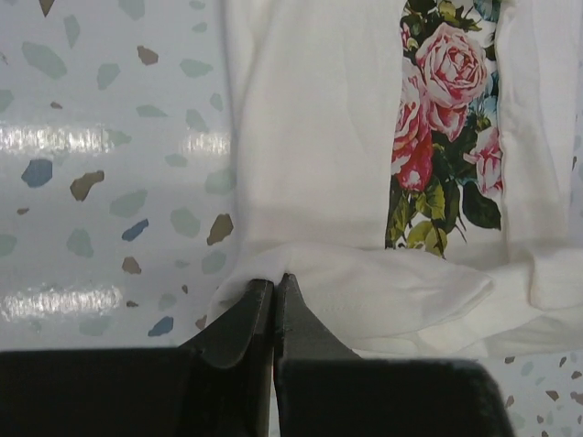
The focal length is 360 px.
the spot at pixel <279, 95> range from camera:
8.1 in
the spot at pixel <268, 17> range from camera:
8.0 in
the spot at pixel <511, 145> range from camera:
10.3 in
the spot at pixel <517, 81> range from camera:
10.1 in
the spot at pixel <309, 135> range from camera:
8.4 in
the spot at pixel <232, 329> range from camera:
3.4 in
